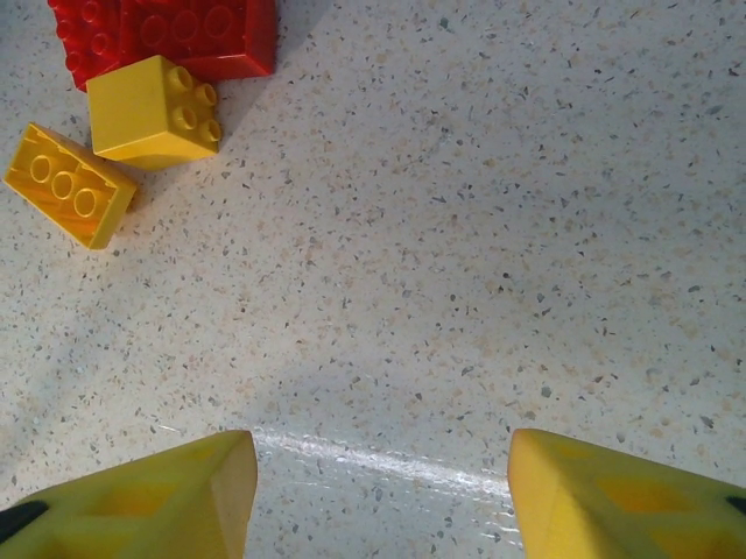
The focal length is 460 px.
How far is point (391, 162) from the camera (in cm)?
18.1
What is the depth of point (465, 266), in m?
0.172
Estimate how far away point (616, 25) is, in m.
0.157
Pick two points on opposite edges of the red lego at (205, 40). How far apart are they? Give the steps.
True size ≈ 6.7 cm
Edge pixels: (120, 40), (275, 40)
Size in the image = 275 - 120 = 155 px
